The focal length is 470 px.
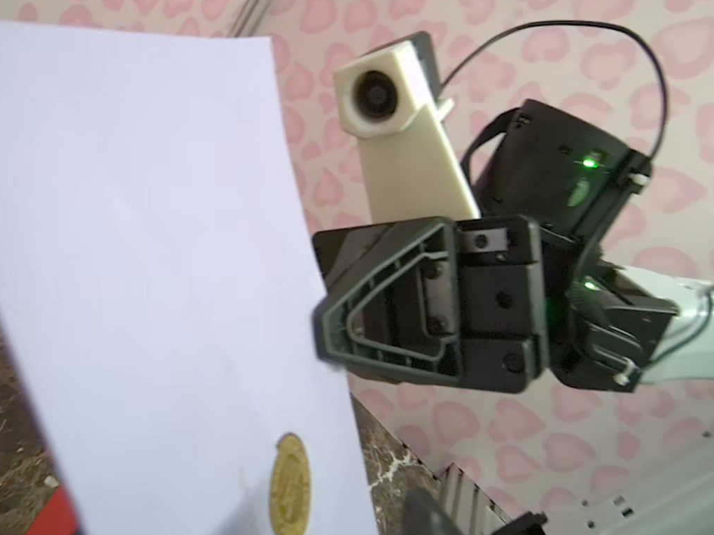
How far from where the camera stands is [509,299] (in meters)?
0.206

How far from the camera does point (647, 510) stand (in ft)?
1.486

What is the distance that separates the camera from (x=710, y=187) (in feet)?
2.321

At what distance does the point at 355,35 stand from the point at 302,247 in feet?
2.405

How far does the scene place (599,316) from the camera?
0.923ft

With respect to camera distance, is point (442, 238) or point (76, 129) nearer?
point (76, 129)

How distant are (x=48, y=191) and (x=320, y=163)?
0.793 metres

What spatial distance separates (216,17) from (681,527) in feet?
2.745

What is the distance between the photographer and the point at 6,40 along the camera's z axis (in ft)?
0.170

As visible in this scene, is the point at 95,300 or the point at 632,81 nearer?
the point at 95,300

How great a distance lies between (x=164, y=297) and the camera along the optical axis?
0.263 feet

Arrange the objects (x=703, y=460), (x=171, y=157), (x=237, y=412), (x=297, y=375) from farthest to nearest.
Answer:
(x=703, y=460) > (x=297, y=375) > (x=237, y=412) > (x=171, y=157)

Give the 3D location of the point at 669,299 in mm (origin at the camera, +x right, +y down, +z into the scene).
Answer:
(172, 16, 307)

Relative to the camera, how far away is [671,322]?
300 mm

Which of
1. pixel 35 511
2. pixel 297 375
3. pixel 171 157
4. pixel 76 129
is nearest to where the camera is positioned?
pixel 76 129

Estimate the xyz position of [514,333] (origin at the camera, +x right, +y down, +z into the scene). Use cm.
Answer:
(6.0, 2.4, 20.5)

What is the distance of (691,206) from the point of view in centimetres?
71.7

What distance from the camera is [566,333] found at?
28.2cm

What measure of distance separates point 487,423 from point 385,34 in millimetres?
605

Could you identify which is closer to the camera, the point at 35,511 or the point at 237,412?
the point at 237,412

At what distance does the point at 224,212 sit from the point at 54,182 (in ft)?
0.157

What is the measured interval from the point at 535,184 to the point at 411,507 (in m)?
0.209

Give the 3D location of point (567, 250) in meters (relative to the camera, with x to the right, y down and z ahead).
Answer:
(0.105, -0.009, 0.268)
